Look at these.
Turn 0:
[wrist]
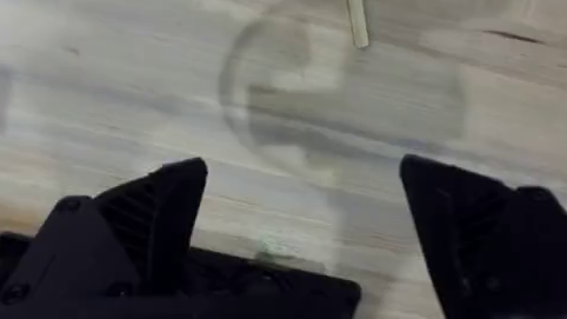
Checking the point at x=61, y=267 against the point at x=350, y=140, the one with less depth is the point at x=61, y=267.
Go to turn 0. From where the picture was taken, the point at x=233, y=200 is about 43cm away.
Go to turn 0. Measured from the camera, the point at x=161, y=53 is 38cm away.
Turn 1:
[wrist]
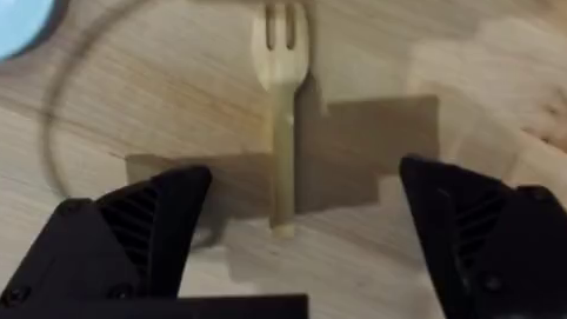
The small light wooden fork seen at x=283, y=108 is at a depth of 20cm.
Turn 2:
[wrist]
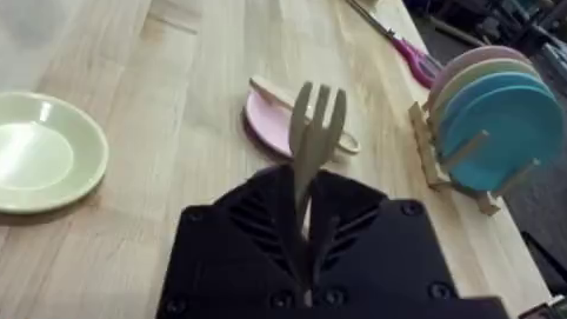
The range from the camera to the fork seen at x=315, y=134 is 20cm.
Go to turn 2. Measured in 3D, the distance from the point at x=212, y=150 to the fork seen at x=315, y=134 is 13cm.
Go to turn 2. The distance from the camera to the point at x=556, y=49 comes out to 504cm.
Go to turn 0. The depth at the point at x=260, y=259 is 45cm.
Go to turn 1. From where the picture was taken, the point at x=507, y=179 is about 22cm away.
